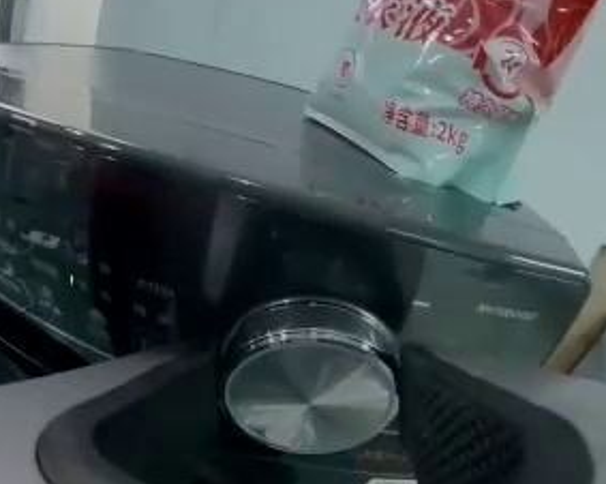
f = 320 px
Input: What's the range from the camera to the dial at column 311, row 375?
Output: 105 mm
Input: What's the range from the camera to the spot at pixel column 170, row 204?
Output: 100 mm
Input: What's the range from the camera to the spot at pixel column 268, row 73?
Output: 798 mm
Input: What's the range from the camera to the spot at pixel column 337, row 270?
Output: 105 mm
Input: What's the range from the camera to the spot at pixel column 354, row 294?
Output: 109 mm
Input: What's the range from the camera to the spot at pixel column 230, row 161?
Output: 106 mm
